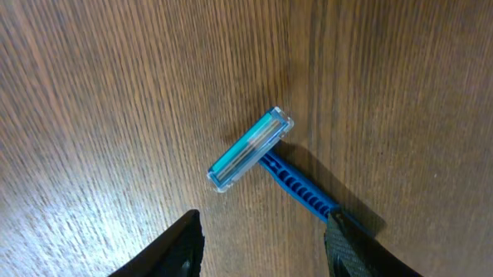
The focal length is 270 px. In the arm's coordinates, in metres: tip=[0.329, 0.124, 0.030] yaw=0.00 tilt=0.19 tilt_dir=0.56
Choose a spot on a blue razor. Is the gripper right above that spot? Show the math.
Blue razor: pixel (251, 151)
Spot straight below the gripper: (250, 166)
Error right in the image: about -0.002 m
Error up in the image: about 0.017 m
Image right, in the arm's axes = (cos(yaw), sin(yaw)) = (cos(0.00), sin(0.00)) = (1.000, 0.000)
Image up, in the arm's axes = (-sin(yaw), cos(yaw)) = (0.000, 1.000)
Move = error right * image right + error up * image up = -0.002 * (1.000, 0.000) + 0.017 * (0.000, 1.000) = (-0.002, 0.017) m
Target = tip + move = (0.329, 0.124) + (-0.002, 0.017) = (0.327, 0.141) m
Distance to move = sqrt((-0.002)^2 + 0.017^2) = 0.017 m
Lined up (within 0.02 m)? 0.017 < 0.02, so yes
